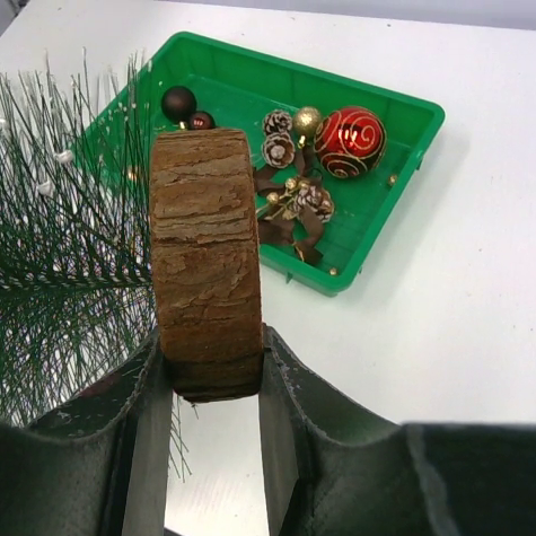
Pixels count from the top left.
(1) Not the length, the width: how wide is the small dark red bauble at column 349, row 149? Reply in plain English.
Solution: The real-world width of the small dark red bauble at column 349, row 149 is close to 7.5 cm.
(2) Depth of the gold ornament at column 306, row 119 from the viewer? Reply in plain English.
Solution: The z-distance from the camera to the gold ornament at column 306, row 119 is 53.0 cm.
(3) Camera-to-small dark red bauble at column 349, row 149 range? Reply in plain English.
Solution: The small dark red bauble at column 349, row 149 is at a depth of 46.5 cm.
(4) how far away is the tray from the camera in this shot
Reply in plain English.
Solution: From the viewpoint of this photo, the tray is 60.3 cm away.
